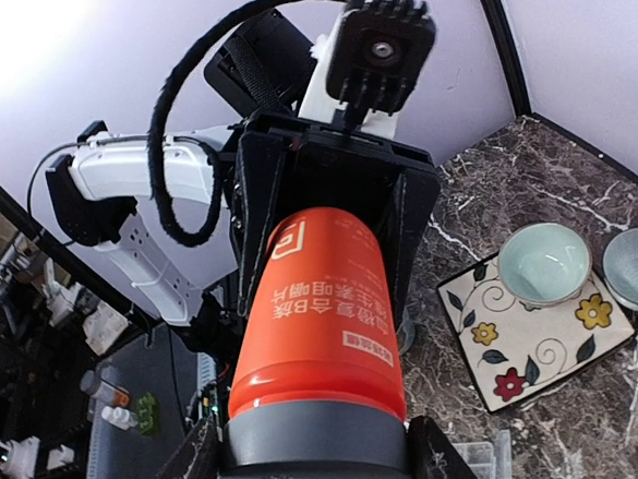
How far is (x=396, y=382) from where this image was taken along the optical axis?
91mm

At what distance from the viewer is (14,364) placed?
226.6 centimetres

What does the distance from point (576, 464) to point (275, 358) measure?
401 millimetres

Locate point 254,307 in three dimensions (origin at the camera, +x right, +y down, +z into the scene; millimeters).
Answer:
(-20, 21, 116)

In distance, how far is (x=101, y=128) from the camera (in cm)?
36.9

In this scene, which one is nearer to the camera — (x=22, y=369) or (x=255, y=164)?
(x=255, y=164)

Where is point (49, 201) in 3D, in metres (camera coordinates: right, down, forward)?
(-0.539, -0.080, 0.613)

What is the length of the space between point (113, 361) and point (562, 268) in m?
0.99

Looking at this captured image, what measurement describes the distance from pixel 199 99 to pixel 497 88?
60.1 centimetres

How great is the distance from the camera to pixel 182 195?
0.33 metres

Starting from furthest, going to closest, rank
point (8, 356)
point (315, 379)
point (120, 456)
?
point (8, 356) > point (120, 456) > point (315, 379)

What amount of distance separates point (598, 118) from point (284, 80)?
0.58 metres

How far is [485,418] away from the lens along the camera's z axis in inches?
14.69

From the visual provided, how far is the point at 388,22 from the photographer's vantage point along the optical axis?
116 mm

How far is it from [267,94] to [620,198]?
54.2 cm

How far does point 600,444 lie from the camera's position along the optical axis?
0.913ft

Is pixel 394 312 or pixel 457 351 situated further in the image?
pixel 457 351

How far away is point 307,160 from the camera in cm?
17.6

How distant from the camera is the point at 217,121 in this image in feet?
2.04

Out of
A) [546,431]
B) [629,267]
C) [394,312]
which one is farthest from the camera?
[629,267]

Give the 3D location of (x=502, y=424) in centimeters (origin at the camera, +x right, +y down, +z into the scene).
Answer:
(21.2, 21.1, 35.8)

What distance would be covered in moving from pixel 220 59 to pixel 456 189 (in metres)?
0.52

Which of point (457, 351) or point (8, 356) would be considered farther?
point (8, 356)
